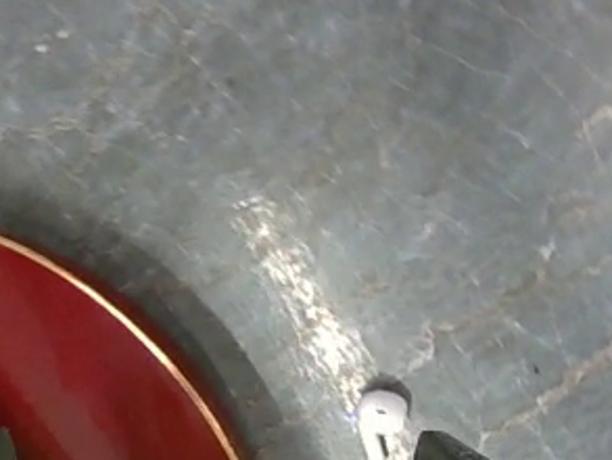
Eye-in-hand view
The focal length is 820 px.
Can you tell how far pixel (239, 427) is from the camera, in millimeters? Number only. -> 312
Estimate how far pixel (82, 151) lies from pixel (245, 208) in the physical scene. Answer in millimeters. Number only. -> 66
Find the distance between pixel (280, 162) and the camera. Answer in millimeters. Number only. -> 286
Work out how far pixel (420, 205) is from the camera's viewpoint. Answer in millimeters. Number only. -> 277
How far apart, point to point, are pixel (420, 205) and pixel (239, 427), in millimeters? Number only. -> 111
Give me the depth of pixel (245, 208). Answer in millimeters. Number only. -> 292
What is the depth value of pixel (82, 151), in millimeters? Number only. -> 304
